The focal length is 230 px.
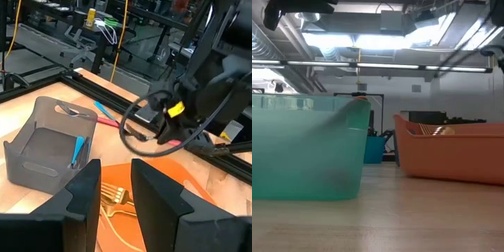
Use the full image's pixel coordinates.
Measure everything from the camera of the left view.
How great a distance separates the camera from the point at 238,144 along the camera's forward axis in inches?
23.81

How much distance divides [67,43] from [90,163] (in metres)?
3.710

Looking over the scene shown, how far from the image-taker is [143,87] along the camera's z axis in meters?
3.185

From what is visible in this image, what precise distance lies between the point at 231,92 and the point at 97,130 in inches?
13.75

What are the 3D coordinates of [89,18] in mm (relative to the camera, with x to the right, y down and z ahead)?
(-315, -929, 1934)

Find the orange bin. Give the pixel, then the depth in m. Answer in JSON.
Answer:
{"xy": [170, 167], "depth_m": 0.455}

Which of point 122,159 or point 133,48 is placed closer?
point 122,159

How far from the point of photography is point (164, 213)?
6.9 centimetres

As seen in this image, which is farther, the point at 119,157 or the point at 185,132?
the point at 119,157

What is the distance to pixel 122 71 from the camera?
3.369 m

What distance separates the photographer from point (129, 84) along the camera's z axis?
10.158 feet

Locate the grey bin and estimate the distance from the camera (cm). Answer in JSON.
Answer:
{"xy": [46, 143], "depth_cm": 47.8}

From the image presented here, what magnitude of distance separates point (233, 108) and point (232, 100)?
11 millimetres

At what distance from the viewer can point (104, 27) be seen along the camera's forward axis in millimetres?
2025

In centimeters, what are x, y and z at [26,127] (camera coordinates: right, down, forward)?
(-20.0, 0.3, 43.0)

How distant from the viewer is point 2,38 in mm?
2629

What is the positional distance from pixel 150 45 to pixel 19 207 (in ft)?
12.921

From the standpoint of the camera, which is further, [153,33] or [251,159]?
[153,33]

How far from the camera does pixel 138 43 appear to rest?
3.862 m
